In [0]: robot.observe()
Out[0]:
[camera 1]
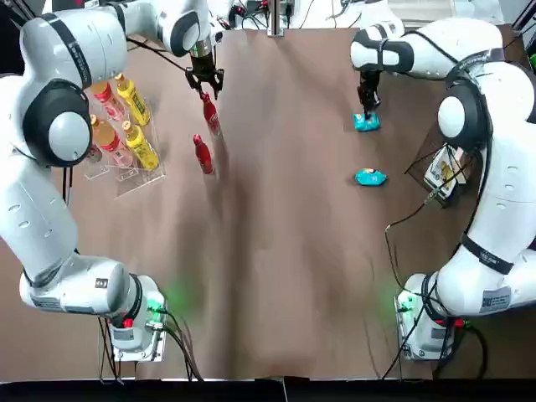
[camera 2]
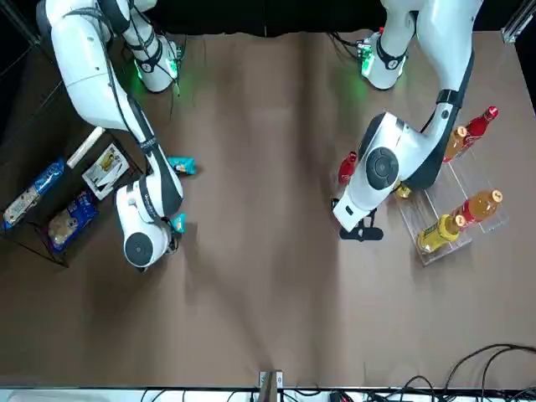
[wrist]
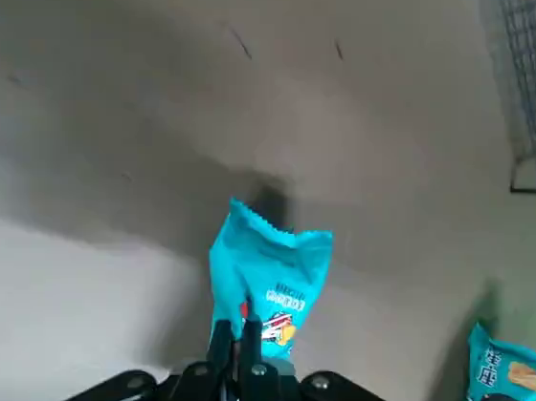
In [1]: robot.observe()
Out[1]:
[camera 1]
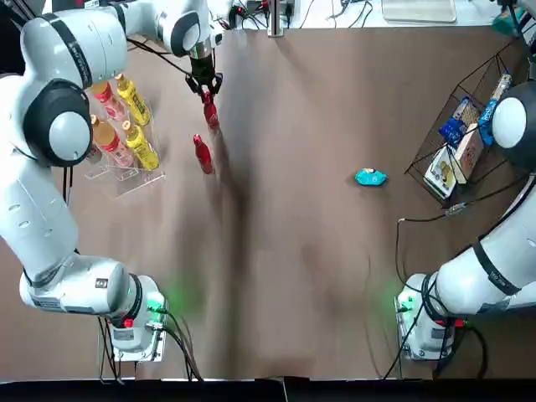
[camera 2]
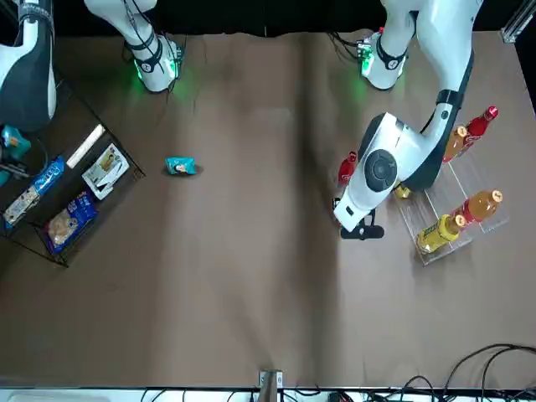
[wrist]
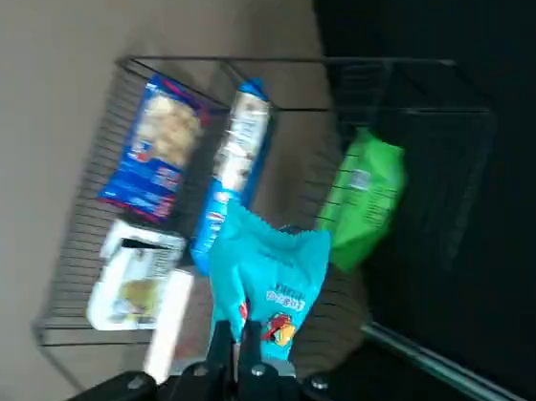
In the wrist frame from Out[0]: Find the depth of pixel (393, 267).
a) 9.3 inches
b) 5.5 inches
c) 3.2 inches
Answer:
a) 9.3 inches
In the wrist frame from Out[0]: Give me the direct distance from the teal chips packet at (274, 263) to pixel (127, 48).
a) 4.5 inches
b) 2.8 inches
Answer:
a) 4.5 inches
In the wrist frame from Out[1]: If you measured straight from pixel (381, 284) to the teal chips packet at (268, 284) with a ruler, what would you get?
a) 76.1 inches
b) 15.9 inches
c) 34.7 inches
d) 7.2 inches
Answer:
c) 34.7 inches
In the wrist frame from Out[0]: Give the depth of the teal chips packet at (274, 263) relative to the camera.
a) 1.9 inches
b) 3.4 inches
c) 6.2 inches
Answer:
c) 6.2 inches
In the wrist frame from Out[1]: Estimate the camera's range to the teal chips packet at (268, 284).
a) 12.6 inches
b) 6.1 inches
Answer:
b) 6.1 inches
